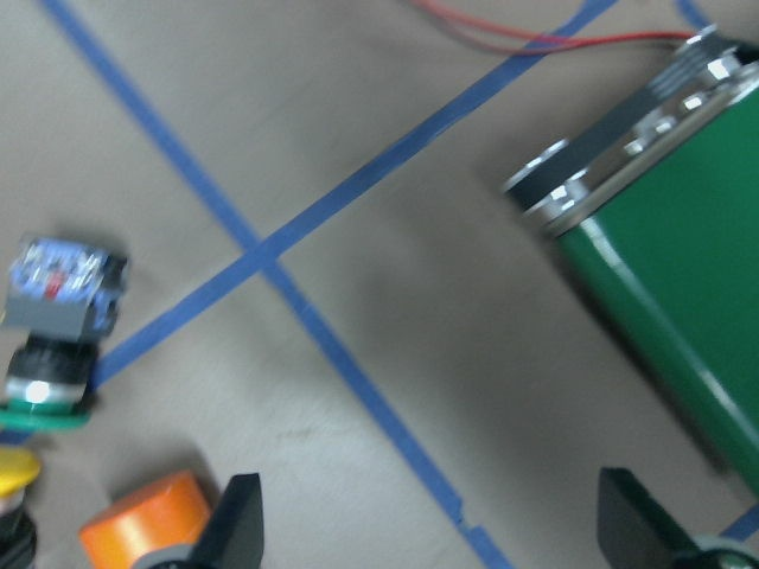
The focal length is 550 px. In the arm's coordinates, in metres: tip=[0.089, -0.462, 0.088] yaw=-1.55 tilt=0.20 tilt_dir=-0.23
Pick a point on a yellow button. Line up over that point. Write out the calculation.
Yellow button: pixel (19, 465)
Spot straight below the gripper: (401, 426)
Gap right in the picture ~ -0.159 m
Gap up in the picture ~ -0.008 m
Picture right, in the arm's axes = (cos(yaw), sin(yaw)) = (cos(-1.55), sin(-1.55)) = (0.021, -1.000)
Picture up, in the arm's axes = (-sin(yaw), cos(yaw)) = (1.000, 0.021)
Move = gap right * picture right + gap up * picture up = -0.159 * (0.021, -1.000) + (-0.008) * (1.000, 0.021) = (-0.011, 0.159) m
New position = tip + move = (0.089, -0.462) + (-0.011, 0.159) = (0.078, -0.303) m
Distance to move = sqrt((-0.011)**2 + 0.159**2) = 0.159 m
Already lined up (within 0.02 m)? 0.159 >= 0.02, so no
